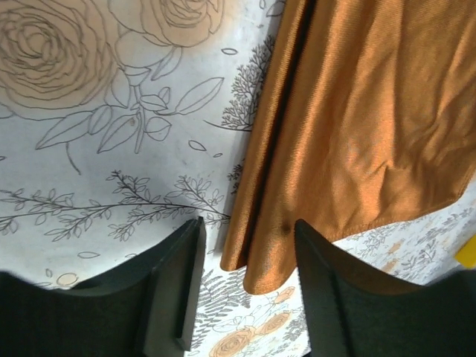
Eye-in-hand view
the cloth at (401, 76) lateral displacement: Right: 3.1 inches.
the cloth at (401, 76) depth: 6.4 inches.
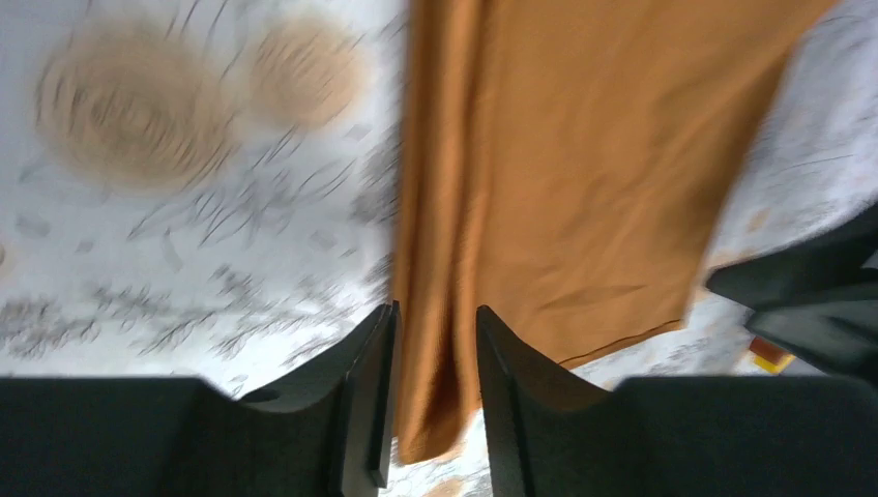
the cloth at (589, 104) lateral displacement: Right: 2.5 inches.
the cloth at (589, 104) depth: 7.1 inches.
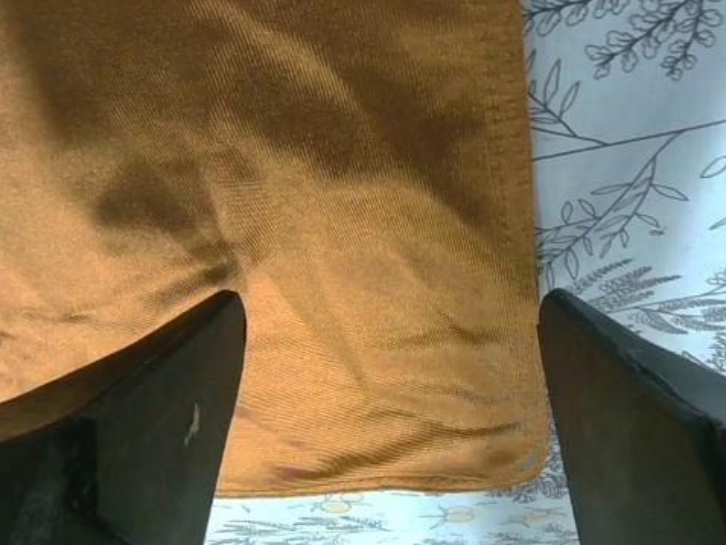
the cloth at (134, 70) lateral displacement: Left: 1.7 inches.
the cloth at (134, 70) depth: 4.5 inches.
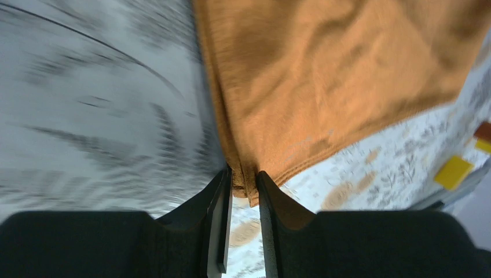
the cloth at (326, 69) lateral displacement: Right: 1.9 inches.
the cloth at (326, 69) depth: 5.8 inches.
